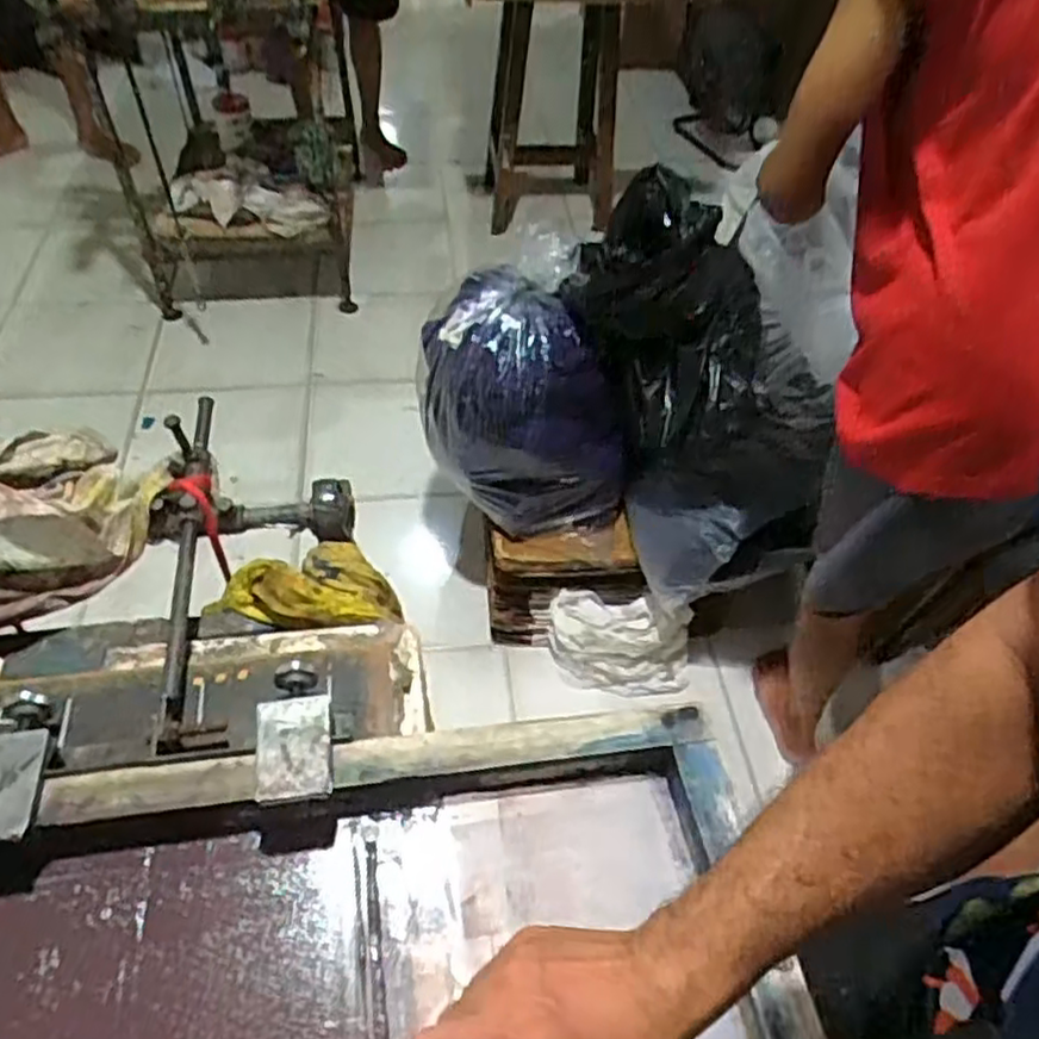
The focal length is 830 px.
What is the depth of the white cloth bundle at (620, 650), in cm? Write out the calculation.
Edges: (548, 643), (687, 643)
Actual size ≈ 25.6 cm
Size in pixels = 687 − 548 = 139 px
Depth = focal length × actual size / size in pixels = 830 × 25.6 / 139 = 152.9 cm
